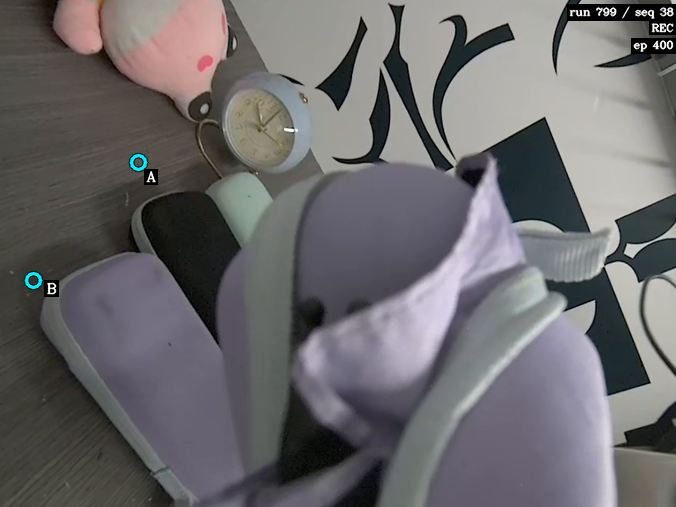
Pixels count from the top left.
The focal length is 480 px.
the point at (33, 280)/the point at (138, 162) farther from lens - the point at (138, 162)
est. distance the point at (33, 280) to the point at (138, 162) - 5.6 in
